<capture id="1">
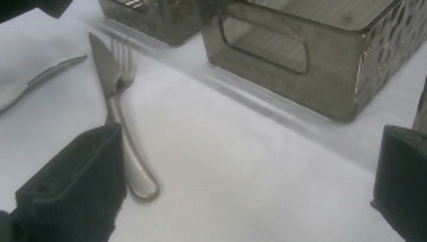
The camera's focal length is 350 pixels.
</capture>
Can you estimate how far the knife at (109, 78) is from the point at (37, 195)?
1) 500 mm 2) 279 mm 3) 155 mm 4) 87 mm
2) 279 mm
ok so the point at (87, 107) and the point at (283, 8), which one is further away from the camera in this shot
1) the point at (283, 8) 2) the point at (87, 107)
1) the point at (283, 8)
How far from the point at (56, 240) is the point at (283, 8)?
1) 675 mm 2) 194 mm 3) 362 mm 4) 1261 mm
3) 362 mm
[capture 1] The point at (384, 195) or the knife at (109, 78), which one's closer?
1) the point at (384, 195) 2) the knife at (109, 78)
1) the point at (384, 195)
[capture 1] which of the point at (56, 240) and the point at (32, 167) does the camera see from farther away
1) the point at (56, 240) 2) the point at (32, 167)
2) the point at (32, 167)
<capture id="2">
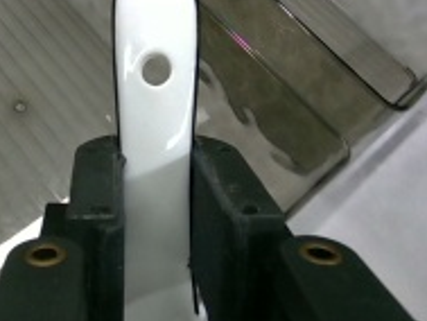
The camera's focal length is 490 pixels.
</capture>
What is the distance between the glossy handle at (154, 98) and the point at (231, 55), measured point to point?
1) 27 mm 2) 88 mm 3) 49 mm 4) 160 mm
4) 160 mm
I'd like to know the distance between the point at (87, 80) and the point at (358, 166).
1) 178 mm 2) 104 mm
1) 178 mm
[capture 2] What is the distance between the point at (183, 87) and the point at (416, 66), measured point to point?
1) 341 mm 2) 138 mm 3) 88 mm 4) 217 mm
1) 341 mm
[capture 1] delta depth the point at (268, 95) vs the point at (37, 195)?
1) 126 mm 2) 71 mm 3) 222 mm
3) 222 mm
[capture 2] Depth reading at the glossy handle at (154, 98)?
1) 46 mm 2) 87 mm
2) 87 mm
